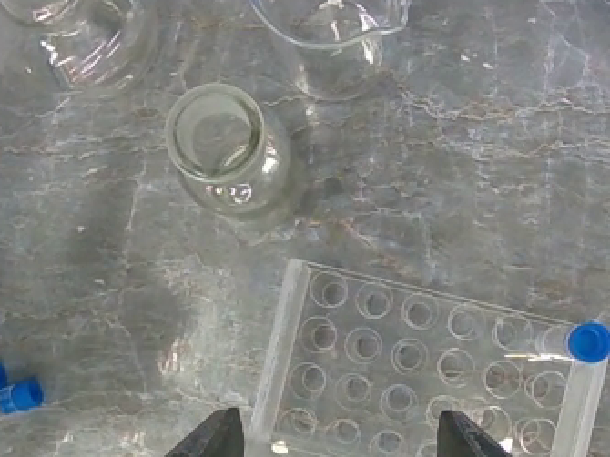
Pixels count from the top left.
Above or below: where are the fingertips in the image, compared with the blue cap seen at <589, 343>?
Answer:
Below.
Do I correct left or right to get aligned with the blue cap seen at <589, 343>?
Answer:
Right.
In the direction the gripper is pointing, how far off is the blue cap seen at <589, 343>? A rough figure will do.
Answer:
6 centimeters.
